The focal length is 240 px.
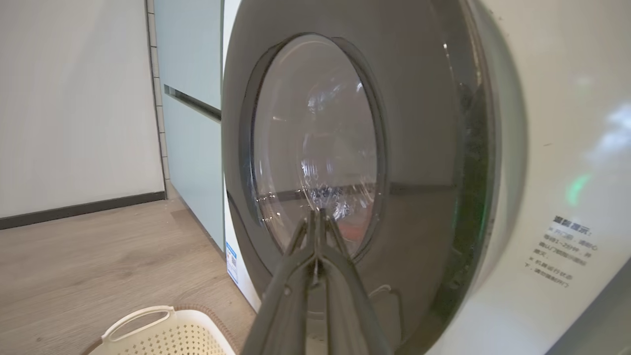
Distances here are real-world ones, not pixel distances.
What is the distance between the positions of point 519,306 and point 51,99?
125.0cm

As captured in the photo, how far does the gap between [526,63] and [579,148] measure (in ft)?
0.222

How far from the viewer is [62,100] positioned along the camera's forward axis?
2.523 feet

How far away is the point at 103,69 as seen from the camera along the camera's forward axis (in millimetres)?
798

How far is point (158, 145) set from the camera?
1020mm

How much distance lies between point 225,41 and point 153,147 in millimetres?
775

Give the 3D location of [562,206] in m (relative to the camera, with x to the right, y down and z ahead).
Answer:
(0.173, 0.019, 0.160)

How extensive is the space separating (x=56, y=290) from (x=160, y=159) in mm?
584

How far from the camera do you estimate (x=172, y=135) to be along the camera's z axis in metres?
0.907

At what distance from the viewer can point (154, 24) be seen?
821 millimetres

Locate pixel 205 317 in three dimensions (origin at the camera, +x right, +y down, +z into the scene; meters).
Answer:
(-0.219, 0.277, 0.472)

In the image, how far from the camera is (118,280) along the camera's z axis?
0.683m

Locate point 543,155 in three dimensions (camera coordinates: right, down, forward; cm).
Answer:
(16.2, -1.7, 16.3)

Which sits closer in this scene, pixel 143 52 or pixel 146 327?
pixel 146 327

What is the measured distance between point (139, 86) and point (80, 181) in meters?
0.449

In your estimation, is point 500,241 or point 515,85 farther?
point 500,241

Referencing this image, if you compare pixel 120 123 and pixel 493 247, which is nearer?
pixel 493 247

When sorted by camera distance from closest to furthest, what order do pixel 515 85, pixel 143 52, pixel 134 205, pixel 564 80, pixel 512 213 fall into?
1. pixel 564 80
2. pixel 515 85
3. pixel 512 213
4. pixel 143 52
5. pixel 134 205

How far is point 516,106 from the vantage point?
17.4cm

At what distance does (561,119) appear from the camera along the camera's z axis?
153 mm

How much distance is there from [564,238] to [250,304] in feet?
2.191

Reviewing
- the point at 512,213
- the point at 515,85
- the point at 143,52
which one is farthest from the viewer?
the point at 143,52

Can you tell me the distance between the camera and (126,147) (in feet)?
3.139
